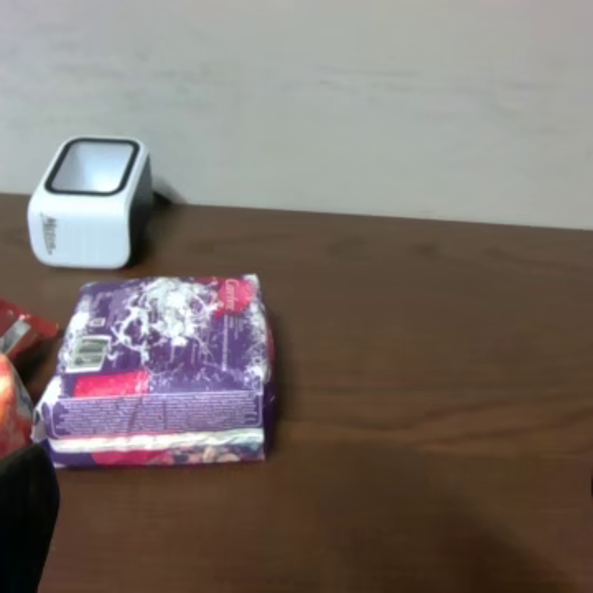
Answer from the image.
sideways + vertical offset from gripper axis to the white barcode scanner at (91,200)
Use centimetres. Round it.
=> 19 cm to the left, then 4 cm down
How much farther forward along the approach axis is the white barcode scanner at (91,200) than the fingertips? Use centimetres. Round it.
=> around 37 cm
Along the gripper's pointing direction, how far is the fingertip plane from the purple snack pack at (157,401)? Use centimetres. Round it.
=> around 15 cm
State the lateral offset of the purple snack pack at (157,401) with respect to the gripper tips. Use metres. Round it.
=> 0.08 m to the left
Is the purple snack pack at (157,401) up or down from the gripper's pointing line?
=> down
